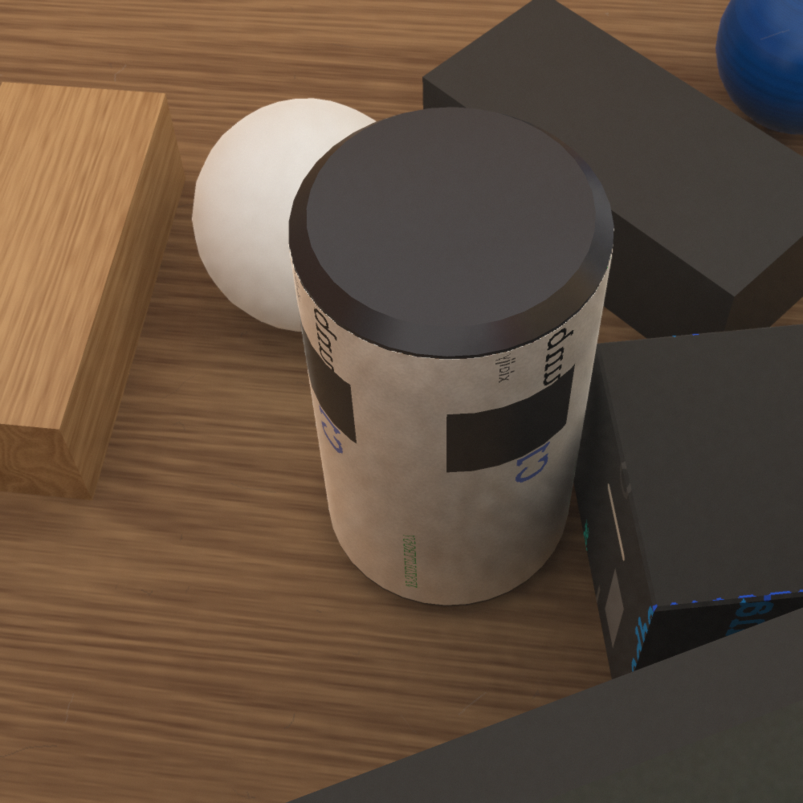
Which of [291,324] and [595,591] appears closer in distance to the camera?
[595,591]

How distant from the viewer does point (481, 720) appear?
32.9 centimetres

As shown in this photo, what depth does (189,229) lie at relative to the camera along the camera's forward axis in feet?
1.381

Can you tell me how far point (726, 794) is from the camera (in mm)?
183

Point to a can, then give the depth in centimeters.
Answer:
[450,343], 24.6 centimeters

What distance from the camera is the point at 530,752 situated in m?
0.152

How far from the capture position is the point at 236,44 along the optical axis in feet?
1.535

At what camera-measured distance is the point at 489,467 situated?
284 millimetres

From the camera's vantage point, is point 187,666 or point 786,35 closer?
point 187,666

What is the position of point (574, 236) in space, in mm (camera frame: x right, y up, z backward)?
(34, 33, -257)

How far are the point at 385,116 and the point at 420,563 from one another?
0.608ft

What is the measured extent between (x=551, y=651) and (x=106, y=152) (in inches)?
7.67

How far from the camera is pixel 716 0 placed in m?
0.474

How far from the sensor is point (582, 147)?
0.379 metres

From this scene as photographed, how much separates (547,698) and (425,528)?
6.1 cm

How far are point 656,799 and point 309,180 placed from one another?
149 millimetres

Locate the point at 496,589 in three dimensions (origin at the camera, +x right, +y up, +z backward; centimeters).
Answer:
(2.5, -4.9, -33.9)

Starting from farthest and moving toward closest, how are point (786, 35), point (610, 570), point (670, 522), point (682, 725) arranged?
point (786, 35), point (610, 570), point (670, 522), point (682, 725)
